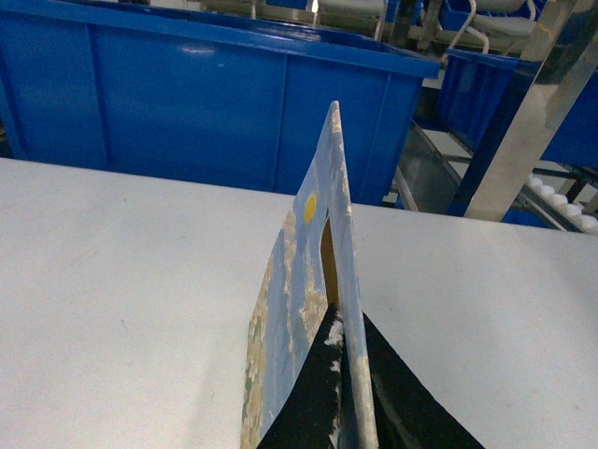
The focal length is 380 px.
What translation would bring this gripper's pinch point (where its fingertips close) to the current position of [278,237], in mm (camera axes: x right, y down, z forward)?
(-22, -20, 84)

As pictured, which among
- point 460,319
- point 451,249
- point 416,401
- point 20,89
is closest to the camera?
point 416,401

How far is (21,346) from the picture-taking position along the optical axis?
218mm

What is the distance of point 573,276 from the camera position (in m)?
0.314

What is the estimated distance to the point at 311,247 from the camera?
4.91 inches

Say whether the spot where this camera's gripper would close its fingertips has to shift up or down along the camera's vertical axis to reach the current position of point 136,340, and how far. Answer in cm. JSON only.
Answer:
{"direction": "down", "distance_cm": 4.4}

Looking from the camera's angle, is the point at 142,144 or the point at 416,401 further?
the point at 142,144

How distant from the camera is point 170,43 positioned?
1.145ft

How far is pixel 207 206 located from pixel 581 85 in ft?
0.994

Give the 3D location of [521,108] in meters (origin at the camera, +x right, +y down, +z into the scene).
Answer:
(0.164, -0.095, 0.287)

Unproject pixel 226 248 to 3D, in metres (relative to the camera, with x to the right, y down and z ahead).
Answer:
(-0.063, 0.013, 0.295)

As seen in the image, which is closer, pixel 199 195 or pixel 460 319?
pixel 460 319

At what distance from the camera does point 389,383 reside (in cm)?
7.0

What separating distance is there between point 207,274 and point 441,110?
2.934 ft

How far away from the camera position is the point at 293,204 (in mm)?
166

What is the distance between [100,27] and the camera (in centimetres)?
34.6

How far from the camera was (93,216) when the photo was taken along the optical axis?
12.01 inches

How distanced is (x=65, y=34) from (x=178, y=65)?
0.350 feet

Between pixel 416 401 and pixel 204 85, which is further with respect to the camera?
pixel 204 85

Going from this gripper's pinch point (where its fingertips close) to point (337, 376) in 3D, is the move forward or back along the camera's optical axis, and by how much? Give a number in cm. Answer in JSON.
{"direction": "back", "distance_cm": 2.9}

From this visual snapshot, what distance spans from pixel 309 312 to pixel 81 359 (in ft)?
0.567

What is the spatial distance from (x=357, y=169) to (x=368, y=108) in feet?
0.211

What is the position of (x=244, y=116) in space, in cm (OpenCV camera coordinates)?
(-6.3, -11.7, 38.0)

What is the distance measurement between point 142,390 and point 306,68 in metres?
0.295

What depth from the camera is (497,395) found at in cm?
22.9

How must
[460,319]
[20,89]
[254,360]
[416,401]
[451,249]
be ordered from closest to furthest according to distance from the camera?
[416,401] → [254,360] → [460,319] → [451,249] → [20,89]

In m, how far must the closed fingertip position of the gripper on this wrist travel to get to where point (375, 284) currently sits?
0.190
